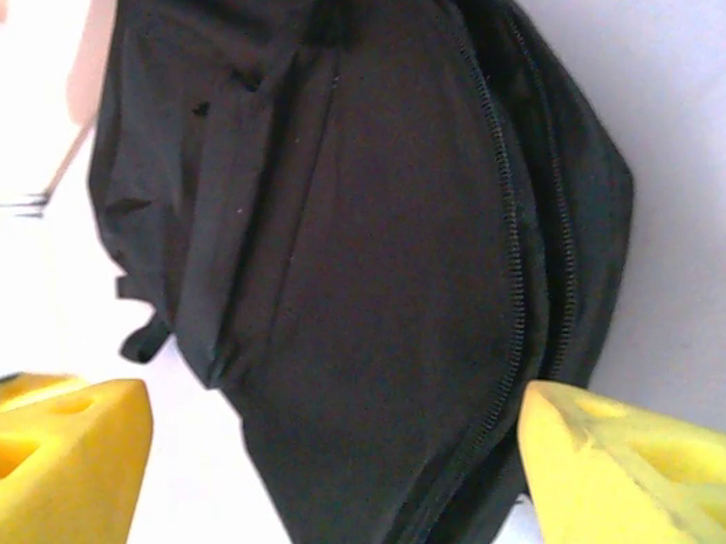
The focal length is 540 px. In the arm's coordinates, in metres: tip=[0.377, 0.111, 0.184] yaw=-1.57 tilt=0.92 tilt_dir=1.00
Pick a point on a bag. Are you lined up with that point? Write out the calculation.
Bag: at (359, 228)
Spot straight below the gripper: (586, 323)
Error right in the picture ≈ -0.115 m
Error up in the picture ≈ 0.023 m
Picture right, in the arm's axes = (cos(yaw), sin(yaw)) = (cos(-1.57), sin(-1.57)) = (0.001, -1.000)
Picture up, in the arm's axes = (-sin(yaw), cos(yaw)) = (1.000, 0.001)
Move = error right × picture right + error up × picture up = -0.115 × (0.001, -1.000) + 0.023 × (1.000, 0.001) = (0.023, 0.115) m
Target = tip + move = (0.377, 0.111) + (0.023, 0.115) = (0.400, 0.226) m
Distance to move = √(0.023² + 0.115²) = 0.117 m
Lined up (within 0.02 m)? 0.117 ≥ 0.02, so no
